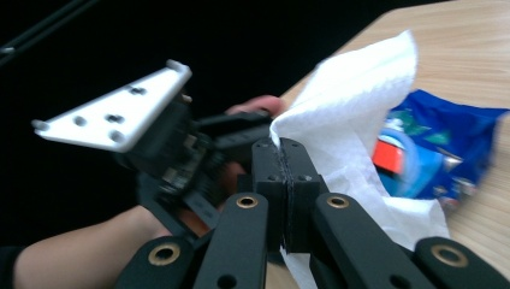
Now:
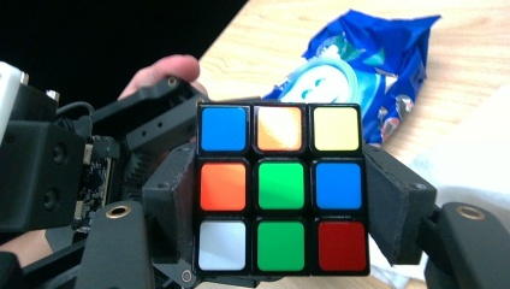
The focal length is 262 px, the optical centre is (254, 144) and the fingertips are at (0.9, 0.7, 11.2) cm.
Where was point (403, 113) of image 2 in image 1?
[464, 196]
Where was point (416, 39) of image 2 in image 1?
[484, 127]
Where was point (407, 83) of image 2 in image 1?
[469, 167]
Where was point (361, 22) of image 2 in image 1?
[428, 102]
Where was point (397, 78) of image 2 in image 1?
[461, 161]
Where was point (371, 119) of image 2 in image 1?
[426, 194]
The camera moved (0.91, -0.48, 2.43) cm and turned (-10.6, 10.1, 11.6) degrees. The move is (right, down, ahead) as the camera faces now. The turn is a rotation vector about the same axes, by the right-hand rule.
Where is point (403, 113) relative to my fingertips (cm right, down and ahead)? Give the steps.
Match in image 1: (464, 196)
Lens distortion: small
Without the rotation = (464, 196) rotated by (10.6, -10.1, -11.6) degrees = (397, 110)
Disparity in x = 397 - 403 = -6 px, too small to triangulate
Estimated depth: about 19.7 cm
Right of the camera = (x - centre x) * depth / focal length = (403 - 254) * 19.7 / 262 = 11.2 cm
Down from the camera = (y - centre y) * depth / focal length = (113 - 144) * 19.7 / 262 = -2.3 cm
Offset = (right, down, depth) - fingertips = (11.2, -2.3, 19.7) - (0.9, 0.7, 11.2) = (10.3, -3.0, 8.5) cm
If I closed now, would that point be between the fingertips? no
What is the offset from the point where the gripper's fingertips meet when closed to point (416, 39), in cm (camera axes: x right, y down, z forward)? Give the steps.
Match in image 1: (484, 127)
Lens distortion: small
Without the rotation = (484, 127) rotated by (10.6, -10.1, -11.6) degrees = (408, 44)
Disparity in x = 408 - 416 = -8 px, too small to triangulate
Estimated depth: about 19.9 cm
Right of the camera: about 12.5 cm
Down from the camera: about -8.1 cm
Offset = (right, down, depth) - fingertips = (12.5, -8.1, 19.9) - (0.9, 0.7, 11.2) = (11.6, -8.8, 8.7) cm
If I closed now, would that point be between the fingertips? no
